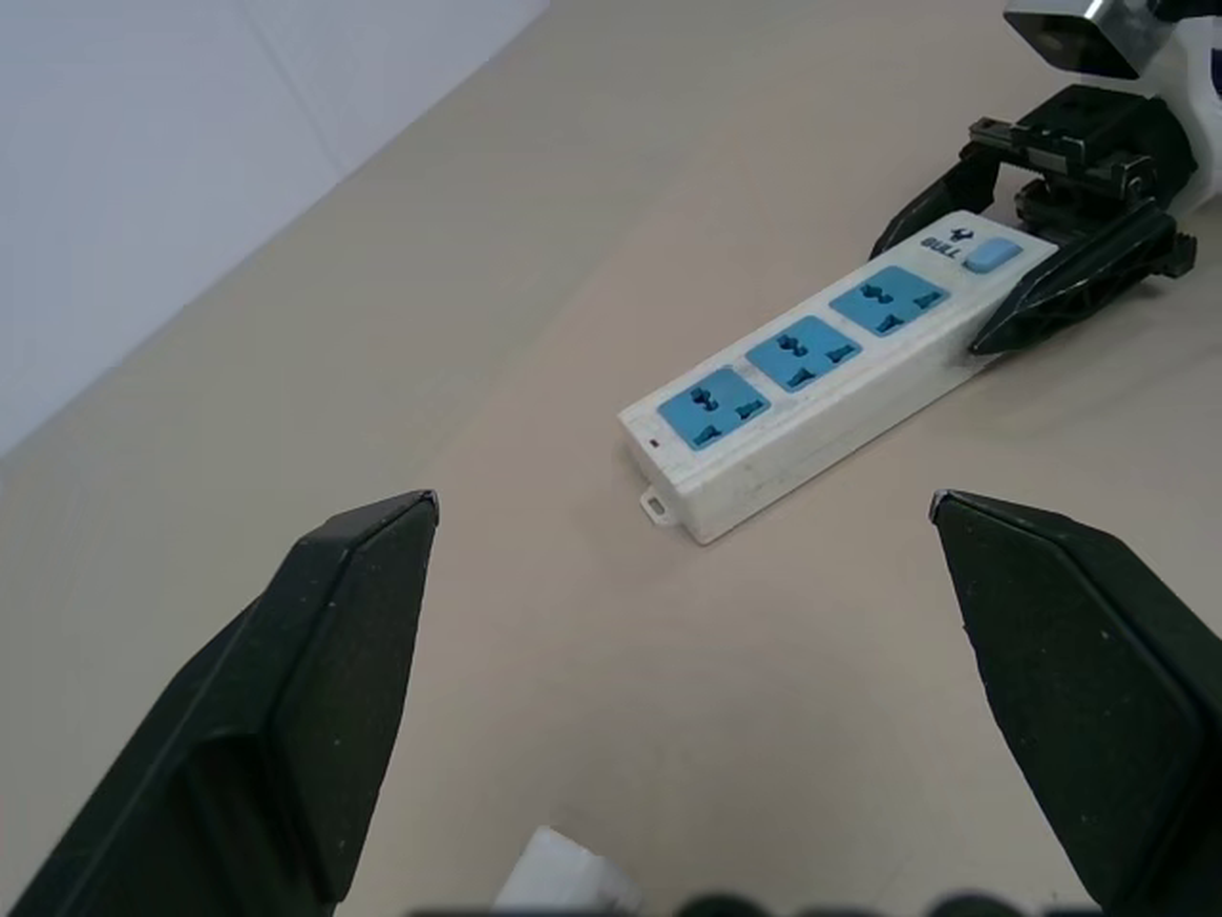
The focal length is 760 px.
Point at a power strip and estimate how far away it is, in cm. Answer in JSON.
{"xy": [795, 396], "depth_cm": 27.9}
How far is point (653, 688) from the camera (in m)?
0.251
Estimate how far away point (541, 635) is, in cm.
28.3
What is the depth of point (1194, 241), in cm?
26.5
